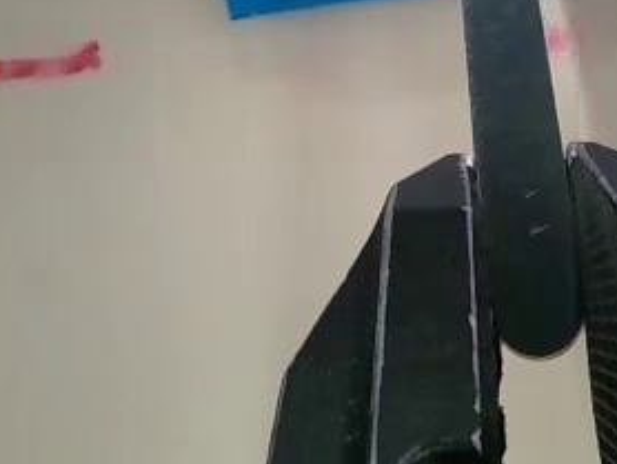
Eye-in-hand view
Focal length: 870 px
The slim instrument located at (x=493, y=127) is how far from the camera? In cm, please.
around 9.6 cm
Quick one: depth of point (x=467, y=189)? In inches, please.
around 3.3 in
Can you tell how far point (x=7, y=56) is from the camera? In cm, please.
around 16.3 cm
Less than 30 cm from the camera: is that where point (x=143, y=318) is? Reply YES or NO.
YES
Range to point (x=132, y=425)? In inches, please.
around 6.0 in
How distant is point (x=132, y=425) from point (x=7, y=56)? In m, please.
around 0.069 m
